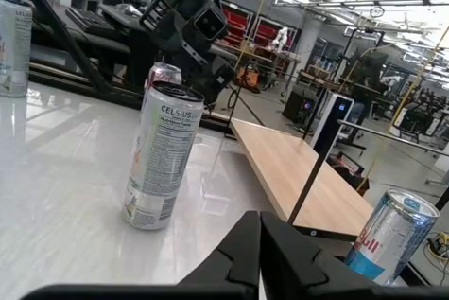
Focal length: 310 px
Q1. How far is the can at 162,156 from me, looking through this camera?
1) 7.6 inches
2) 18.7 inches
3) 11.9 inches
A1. 3

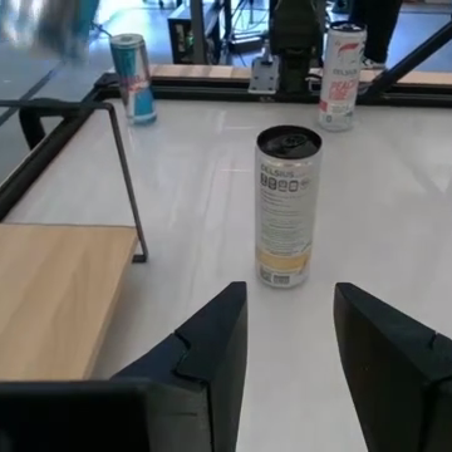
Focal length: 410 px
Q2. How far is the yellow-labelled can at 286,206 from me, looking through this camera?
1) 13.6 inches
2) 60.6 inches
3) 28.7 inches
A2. 1

